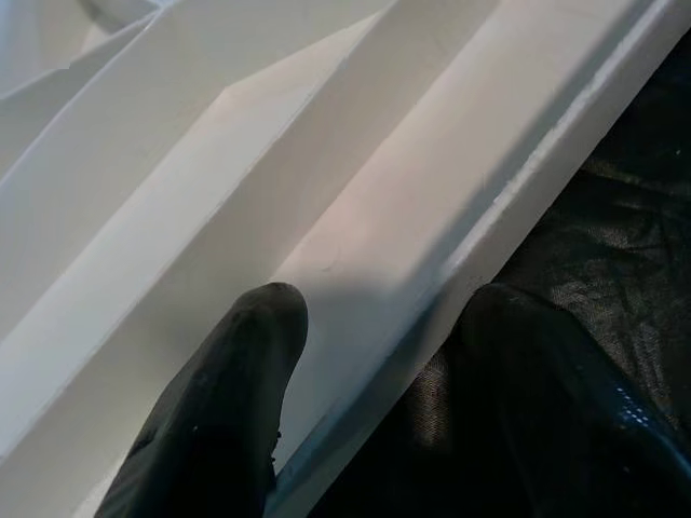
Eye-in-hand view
How far from the camera would you say pixel (502, 288) is? A rough figure will do.

0.09 meters

quick check: pixel (478, 68) or pixel (598, 316) closer to cam?

pixel (598, 316)

What's the distance to pixel (566, 369) from the camera position? A rough figure will do.

0.06 meters

closer to camera: pixel (431, 285) or pixel (257, 350)?

pixel (257, 350)

How far is pixel (512, 308) from me, looking through this camera? A rough figure will do.

0.08 meters

Find the real distance, not the image one, between pixel (566, 369) and pixel (502, 288). A rough figure will do.

0.03 meters

